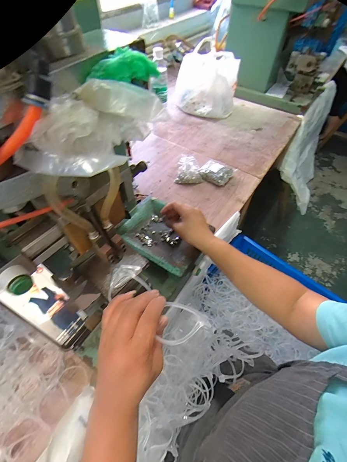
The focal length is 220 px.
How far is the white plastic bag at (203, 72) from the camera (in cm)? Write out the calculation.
Edges: (209, 36), (209, 118)
Actual size: about 31.4 cm
Size in pixels = 118 - 36 = 82 px
Depth = focal length * actual size / size in pixels = 220 * 31.4 / 82 = 84.2 cm
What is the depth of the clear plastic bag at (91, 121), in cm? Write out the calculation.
Edges: (41, 174), (132, 84)
Actual size: about 8.3 cm
Size in pixels = sqrt((132 - 41)^2 + (174 - 84)^2) = 128 px
Depth = focal length * actual size / size in pixels = 220 * 8.3 / 128 = 14.3 cm
